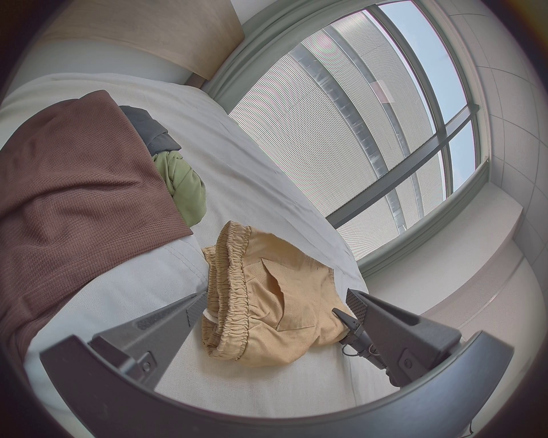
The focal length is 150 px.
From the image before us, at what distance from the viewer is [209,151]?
0.364 meters

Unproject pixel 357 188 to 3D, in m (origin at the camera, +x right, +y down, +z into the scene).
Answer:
(0.829, -0.306, 1.327)

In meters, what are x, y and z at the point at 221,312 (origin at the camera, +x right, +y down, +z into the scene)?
(-0.053, 0.095, 0.132)

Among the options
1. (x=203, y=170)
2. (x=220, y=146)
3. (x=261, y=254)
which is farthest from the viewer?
(x=220, y=146)

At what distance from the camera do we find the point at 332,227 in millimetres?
1302

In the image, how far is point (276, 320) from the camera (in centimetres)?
16.5

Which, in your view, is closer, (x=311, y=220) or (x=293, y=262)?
(x=293, y=262)

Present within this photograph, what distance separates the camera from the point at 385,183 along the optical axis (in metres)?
1.194

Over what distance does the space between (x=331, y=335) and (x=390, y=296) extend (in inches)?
76.08

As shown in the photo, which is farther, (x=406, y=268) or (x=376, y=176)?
(x=406, y=268)

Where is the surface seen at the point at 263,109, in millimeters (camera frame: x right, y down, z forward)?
(-73, -810, 940)

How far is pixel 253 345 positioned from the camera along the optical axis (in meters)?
0.125

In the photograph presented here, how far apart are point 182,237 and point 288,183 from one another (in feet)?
2.785

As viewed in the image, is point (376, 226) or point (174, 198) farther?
point (376, 226)

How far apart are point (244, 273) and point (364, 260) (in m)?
1.887

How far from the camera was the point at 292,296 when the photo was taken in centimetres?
20.7

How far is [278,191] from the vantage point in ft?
2.117

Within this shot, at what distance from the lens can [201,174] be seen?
295mm

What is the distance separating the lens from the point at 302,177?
1264 mm

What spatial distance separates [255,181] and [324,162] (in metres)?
0.921

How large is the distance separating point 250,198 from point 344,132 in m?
1.112

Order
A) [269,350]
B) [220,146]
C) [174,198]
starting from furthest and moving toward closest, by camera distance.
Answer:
1. [220,146]
2. [174,198]
3. [269,350]

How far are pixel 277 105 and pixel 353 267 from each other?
1377mm
